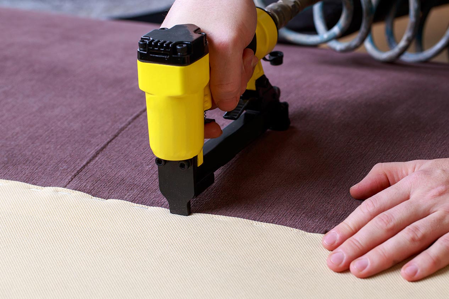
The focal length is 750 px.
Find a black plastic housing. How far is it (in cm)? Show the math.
Position in the image: (173, 45)
Edge pixels: (138, 49), (206, 42)
Size in pixels = sqrt((206 - 138)**2 + (49 - 42)**2) = 68 px
True size ~ 5.1 cm
Distance = focal length * true size / size in pixels = 750 * 5.1 / 68 = 56.2 cm
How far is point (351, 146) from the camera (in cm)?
73.6
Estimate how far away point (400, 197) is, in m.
0.596
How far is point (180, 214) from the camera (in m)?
0.627
